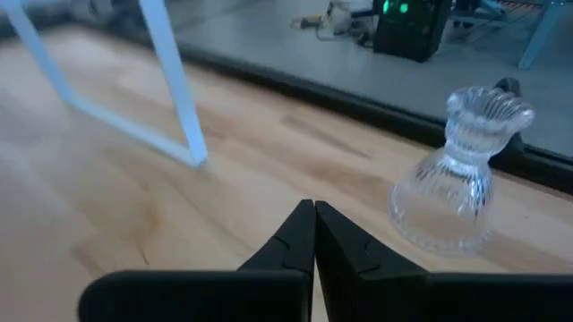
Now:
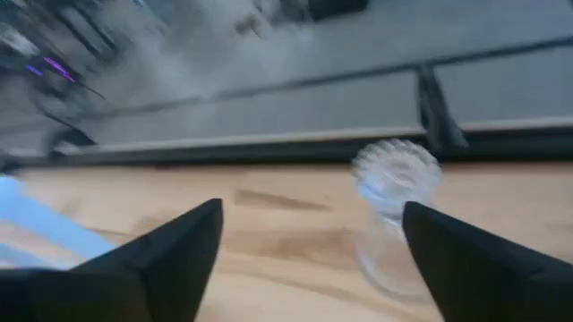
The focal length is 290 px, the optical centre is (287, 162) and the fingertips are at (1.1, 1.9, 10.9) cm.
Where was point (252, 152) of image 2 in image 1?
[315, 90]
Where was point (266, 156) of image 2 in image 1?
[326, 98]
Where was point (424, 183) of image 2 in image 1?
[522, 119]
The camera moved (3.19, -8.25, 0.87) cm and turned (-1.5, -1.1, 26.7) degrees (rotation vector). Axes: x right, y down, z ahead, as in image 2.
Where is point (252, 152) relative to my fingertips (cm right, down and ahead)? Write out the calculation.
Same point in image 1: (315, 90)
Lens distortion: small
With the camera's turn undone = (315, 90) rotated by (1.5, 1.1, -26.7) degrees = (283, 76)
Disparity in y = 76 − 152 = -76 px
Pixels from centre = 76 − 162 = -86 px
Depth = (focal length × move down − pixels from centre × move ahead) / disparity = (290 × (-8.25) − (-86) × 0.87) / (-76) = (-2392.5 − (-74.82)) / (-76) = -2317.68 / (-76) = 30.5 cm
Right of the camera = (x − centre x) × depth / focal length = (252 − 287) × 30.5 / 290 = -3.7 cm
Down from the camera = (y − centre y) × depth / focal length = (152 − 162) × 30.5 / 290 = -1.1 cm
From the fingertips = (right, down, depth) − fingertips = (-3.7, -1.1, 30.5) − (1.1, 1.9, 10.9) = (-4.8, -3.0, 19.6) cm
Is that point where the fingertips would close? no
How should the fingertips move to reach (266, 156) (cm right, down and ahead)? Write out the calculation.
Same point in image 1: (326, 98)
Lens distortion: small
With the camera's turn undone = (326, 98) rotated by (1.5, 1.1, -26.7) degrees = (297, 78)
Disparity in y = 78 − 156 = -78 px
Pixels from centre = 78 − 162 = -84 px
Depth = (focal length × move down − pixels from centre × move ahead) / disparity = (290 × (-8.25) − (-84) × 0.87) / (-78) = (-2392.5 − (-73.08)) / (-78) = -2319.42 / (-78) = 29.7 cm
Right of the camera = (x − centre x) × depth / focal length = (266 − 287) × 29.7 / 290 = -2.2 cm
Down from the camera = (y − centre y) × depth / focal length = (156 − 162) × 29.7 / 290 = -0.6 cm
From the fingertips = (right, down, depth) − fingertips = (-2.2, -0.6, 29.7) − (1.1, 1.9, 10.9) = (-3.3, -2.5, 18.8) cm
Is that point where the fingertips would close? no
